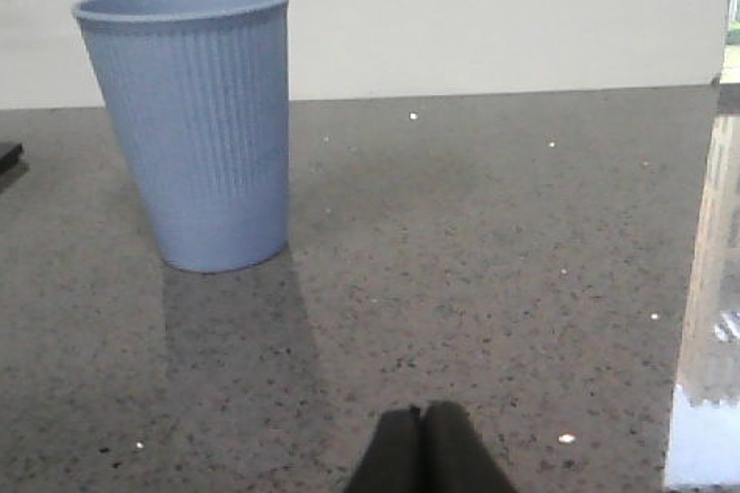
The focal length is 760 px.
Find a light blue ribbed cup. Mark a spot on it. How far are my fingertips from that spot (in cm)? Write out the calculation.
Where the fingertips would meet: at (430, 462), depth ≈ 11.7 cm
Light blue ribbed cup: at (189, 60), depth ≈ 27.2 cm
Ahead = object depth - fingertip depth = 27.2 - 11.7 = 15.5 cm
Right of the fingertips ≈ -8.4 cm
Down from the fingertips ≈ -10.1 cm
Straight-line distance = √(ahead² + right² + down²) = √(15.5² + (-8.4)² + (-10.1)²) = 20.3 cm
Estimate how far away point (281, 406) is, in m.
0.243
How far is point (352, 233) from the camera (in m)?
0.357
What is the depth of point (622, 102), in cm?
53.2
